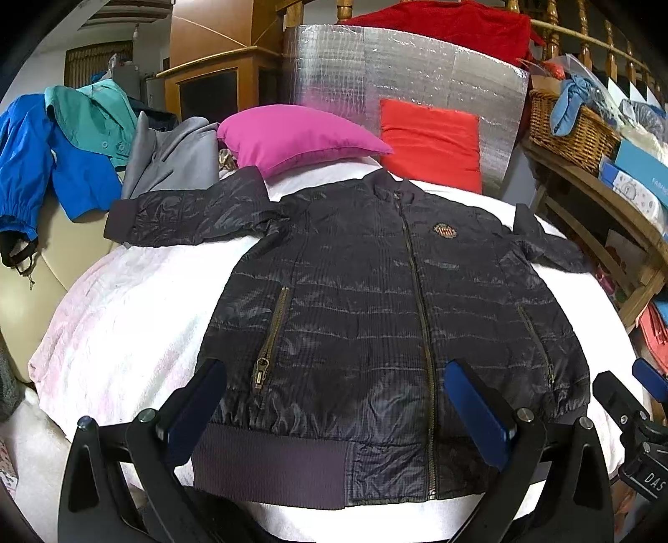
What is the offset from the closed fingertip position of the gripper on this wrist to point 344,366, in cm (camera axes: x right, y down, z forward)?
(1.0, 4.2, 10.4)

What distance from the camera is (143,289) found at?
0.313 metres

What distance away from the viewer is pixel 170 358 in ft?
0.775

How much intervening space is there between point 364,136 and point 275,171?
243 mm

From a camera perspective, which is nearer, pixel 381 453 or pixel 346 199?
pixel 381 453

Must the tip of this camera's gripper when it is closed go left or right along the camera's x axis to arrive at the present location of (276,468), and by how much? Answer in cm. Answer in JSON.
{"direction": "left", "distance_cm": 4.7}

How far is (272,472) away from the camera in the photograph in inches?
6.58

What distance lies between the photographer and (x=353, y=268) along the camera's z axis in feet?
1.152

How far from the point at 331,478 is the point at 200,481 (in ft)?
0.375

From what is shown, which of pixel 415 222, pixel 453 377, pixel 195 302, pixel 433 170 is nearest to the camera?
pixel 453 377

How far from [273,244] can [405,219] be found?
258 mm

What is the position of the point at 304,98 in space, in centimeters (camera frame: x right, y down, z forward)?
(-12.0, -75.9, 83.6)

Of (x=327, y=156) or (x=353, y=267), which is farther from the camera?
(x=327, y=156)

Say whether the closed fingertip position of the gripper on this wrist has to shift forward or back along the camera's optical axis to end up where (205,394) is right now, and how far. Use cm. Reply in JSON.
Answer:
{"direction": "back", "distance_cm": 4.9}

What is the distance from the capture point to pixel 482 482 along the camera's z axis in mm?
151

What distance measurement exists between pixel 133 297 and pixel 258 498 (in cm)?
32.3

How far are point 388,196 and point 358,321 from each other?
0.371 m

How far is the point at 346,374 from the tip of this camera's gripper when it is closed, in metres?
0.108

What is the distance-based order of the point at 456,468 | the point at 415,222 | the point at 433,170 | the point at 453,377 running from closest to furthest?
the point at 453,377 < the point at 456,468 < the point at 415,222 < the point at 433,170

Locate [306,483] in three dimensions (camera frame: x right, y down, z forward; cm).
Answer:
(-2.2, 16.1, 16.4)

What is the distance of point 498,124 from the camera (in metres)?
0.727

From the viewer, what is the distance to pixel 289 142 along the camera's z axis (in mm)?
469

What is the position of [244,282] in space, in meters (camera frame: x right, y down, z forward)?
(-0.113, -0.004, 0.312)

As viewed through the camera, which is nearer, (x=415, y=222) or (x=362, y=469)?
(x=362, y=469)

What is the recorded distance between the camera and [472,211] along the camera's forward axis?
0.518m

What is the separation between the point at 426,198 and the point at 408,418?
0.506 meters

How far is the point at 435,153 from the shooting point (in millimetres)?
748
